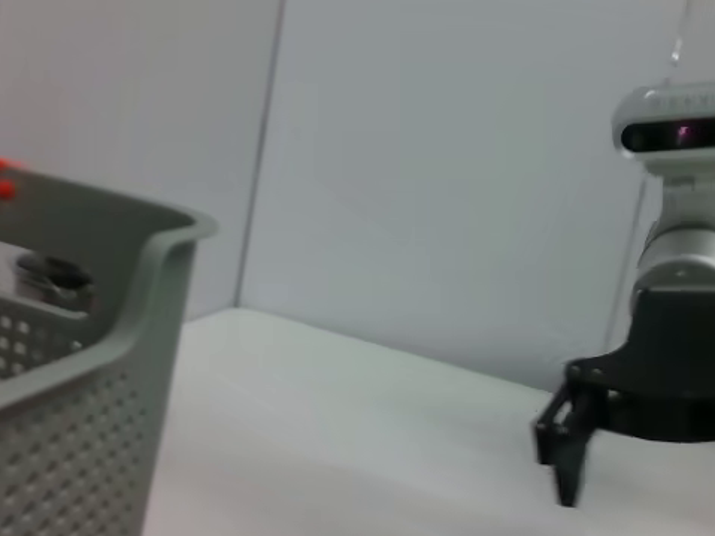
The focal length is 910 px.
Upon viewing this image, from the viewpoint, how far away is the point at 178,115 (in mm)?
812

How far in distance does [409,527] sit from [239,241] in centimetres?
47.1

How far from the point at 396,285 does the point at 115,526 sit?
0.604 metres

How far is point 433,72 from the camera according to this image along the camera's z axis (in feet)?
2.963

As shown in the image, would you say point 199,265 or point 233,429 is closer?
point 233,429

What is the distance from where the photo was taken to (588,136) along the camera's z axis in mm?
873

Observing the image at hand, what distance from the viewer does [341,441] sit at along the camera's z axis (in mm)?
685

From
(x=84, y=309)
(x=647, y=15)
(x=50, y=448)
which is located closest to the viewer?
(x=50, y=448)

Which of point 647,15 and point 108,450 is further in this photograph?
point 647,15

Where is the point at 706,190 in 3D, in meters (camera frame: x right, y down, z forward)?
(0.209, -0.047, 0.540)

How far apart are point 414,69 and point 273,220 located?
21.8cm

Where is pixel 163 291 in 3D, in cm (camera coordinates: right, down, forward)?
(-7.3, 0.9, 34.8)

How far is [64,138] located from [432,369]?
416 millimetres

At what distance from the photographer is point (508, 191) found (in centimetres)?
90.2

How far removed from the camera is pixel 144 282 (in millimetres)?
326

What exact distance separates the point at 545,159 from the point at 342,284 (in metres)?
0.248

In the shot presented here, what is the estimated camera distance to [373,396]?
0.795 meters

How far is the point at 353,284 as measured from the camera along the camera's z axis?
95.9cm

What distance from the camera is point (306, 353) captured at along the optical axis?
88.0 cm

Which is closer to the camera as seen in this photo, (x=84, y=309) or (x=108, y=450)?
(x=108, y=450)

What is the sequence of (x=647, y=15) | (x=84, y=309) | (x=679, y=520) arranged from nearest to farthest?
(x=84, y=309) → (x=679, y=520) → (x=647, y=15)

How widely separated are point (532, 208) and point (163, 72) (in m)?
0.374

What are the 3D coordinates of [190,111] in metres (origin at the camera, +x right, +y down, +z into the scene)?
(-0.151, -0.142, 0.829)
